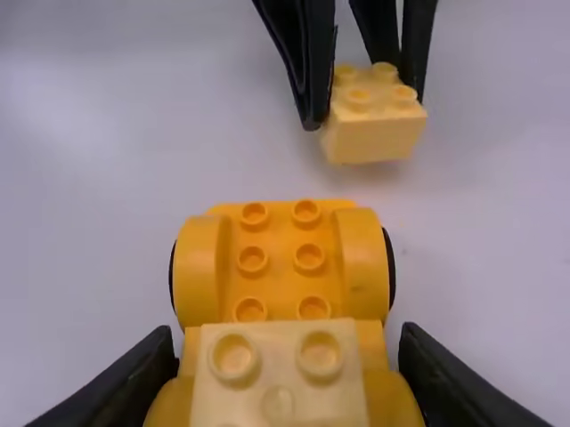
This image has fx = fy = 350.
> Which side of the fingers is the yellow block at (304, 260) on, and how far over (millimeters)? No need to be exact. Format: JSON Positive means right.
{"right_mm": 4}
> What's the approach-axis offset to the yellow block at (304, 260) from the fingertips (millimeters)? No need to be exact. Format: JSON
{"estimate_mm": 14}
> How much do I need to move up or down, in my own frame, to center the gripper on the yellow block at (304, 260) (millimeters)? No need to be exact. Format: JSON Positive means up.
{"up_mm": 18}
